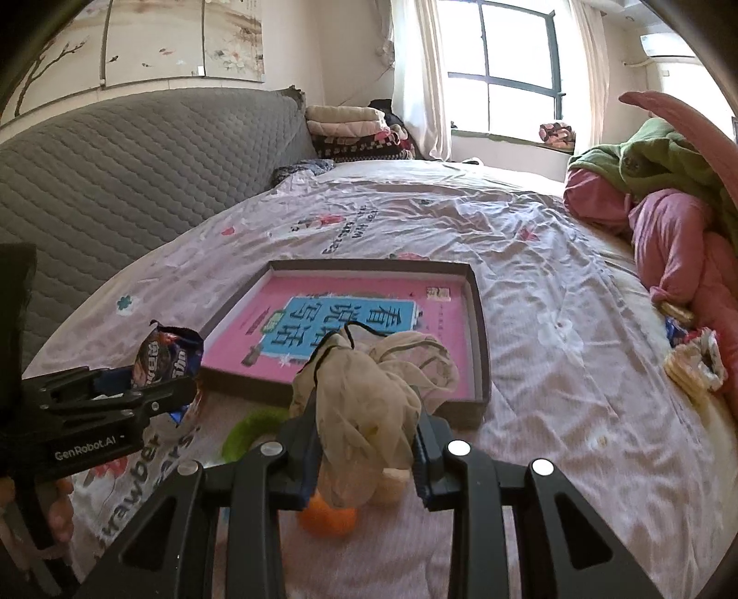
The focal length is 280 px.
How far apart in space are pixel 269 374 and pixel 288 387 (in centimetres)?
5.9

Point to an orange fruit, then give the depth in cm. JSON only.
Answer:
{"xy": [328, 519], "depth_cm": 13.6}

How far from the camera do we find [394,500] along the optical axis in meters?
0.152

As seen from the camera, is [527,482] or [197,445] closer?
[527,482]

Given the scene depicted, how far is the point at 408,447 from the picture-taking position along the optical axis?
0.087 meters

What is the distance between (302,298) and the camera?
0.380 metres

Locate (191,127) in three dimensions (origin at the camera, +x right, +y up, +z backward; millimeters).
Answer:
(-646, 722, -707)

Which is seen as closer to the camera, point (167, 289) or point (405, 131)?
point (167, 289)

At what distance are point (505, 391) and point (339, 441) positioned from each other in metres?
0.196

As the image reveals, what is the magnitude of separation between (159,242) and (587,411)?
102.4 centimetres

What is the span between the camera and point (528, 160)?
2.079 metres

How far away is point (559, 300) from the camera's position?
332mm

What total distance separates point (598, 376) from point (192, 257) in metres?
0.741

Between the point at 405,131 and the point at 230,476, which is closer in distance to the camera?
the point at 230,476

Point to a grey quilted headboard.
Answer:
(139, 152)

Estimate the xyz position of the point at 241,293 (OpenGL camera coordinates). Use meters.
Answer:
(-0.173, 0.040, -0.364)

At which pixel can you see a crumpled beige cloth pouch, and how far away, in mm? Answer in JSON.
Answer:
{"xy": [369, 406], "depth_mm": 91}

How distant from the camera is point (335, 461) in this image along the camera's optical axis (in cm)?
9.0

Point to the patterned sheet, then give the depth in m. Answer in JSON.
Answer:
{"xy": [531, 258], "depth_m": 0.421}

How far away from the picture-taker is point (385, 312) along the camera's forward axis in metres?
0.336

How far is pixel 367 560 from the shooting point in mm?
129

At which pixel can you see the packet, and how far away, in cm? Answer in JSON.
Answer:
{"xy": [162, 355], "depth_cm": 15.6}
